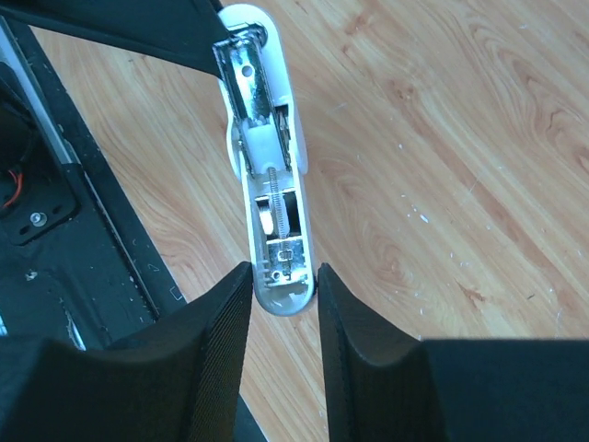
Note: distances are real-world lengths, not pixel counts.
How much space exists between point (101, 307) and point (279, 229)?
268 millimetres

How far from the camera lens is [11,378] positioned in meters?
0.032

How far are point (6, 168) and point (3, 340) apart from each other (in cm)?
42.2

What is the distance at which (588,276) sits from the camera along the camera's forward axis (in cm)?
31.7

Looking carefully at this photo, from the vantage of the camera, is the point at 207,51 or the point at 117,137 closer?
the point at 207,51

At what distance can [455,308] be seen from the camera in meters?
0.322

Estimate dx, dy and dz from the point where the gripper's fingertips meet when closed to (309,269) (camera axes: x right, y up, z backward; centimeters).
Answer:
(0.9, 0.1, 0.2)

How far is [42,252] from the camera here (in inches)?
14.36

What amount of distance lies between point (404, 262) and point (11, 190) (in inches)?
14.58

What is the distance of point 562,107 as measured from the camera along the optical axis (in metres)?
0.354

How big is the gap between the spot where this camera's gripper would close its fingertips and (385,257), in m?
0.205

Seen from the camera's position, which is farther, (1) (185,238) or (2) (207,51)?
(1) (185,238)

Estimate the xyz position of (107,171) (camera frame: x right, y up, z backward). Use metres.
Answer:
(-0.183, 0.048, -0.388)

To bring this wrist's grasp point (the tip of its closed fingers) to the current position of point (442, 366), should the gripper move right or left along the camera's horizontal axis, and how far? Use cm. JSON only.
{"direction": "right", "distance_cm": 1.6}

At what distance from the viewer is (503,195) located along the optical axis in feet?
1.115

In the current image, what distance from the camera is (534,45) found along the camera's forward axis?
0.371 m

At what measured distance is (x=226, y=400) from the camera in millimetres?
96

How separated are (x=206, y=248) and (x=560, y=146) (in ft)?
1.074

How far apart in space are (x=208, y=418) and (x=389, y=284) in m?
0.274

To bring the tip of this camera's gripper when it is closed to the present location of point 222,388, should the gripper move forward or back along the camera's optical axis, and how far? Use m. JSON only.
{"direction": "back", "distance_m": 0.061}

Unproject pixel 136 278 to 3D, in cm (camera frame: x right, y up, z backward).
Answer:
(-14.2, -5.2, -35.8)

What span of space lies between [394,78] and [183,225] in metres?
0.242

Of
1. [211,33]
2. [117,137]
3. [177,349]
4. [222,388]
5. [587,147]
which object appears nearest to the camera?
[177,349]

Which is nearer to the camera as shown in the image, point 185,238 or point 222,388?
point 222,388

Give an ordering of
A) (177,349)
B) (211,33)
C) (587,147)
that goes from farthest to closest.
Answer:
1. (587,147)
2. (211,33)
3. (177,349)

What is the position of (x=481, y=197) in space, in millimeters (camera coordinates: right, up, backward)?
(164, 21, -342)

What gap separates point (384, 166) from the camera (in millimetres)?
357
